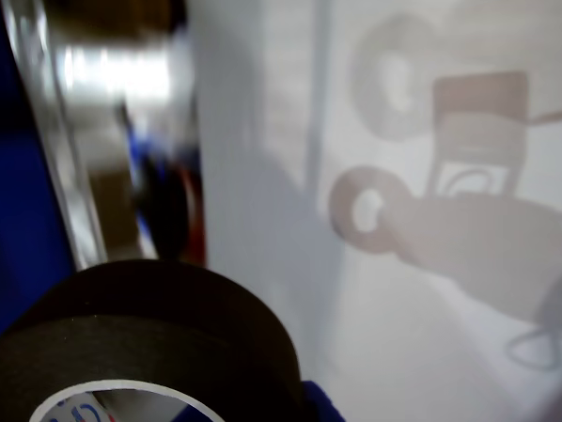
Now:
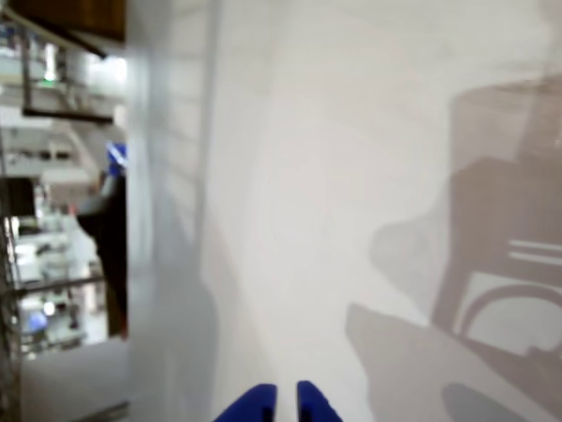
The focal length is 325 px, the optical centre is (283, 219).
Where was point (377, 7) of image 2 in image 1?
out of view
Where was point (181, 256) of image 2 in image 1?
[294, 175]
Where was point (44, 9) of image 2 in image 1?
out of view
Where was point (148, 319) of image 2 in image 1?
[238, 248]
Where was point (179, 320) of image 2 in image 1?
[290, 234]
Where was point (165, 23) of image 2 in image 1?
out of view
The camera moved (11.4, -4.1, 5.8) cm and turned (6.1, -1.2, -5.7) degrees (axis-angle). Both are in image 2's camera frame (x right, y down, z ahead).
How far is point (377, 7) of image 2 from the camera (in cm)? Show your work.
In image 1: out of view, so can't triangulate
Depth by eye ~ 10.6 cm
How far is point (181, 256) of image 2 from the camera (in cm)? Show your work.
In image 1: (294, 175)
Lens distortion: small
With the camera's turn undone = (294, 175) rotated by (-6.1, 1.2, 5.7) degrees = (303, 211)
Disparity in x = 303 - 181 = 122 px
Pixels from centre = 303 - 283 = 20 px
Depth = (focal length * move right - pixels from centre * move ahead) / disparity = (325 * 11.4 - 20 * 5.8) / 122 = (3705 - 116) / 122 = 3589 / 122 = 29.4 cm
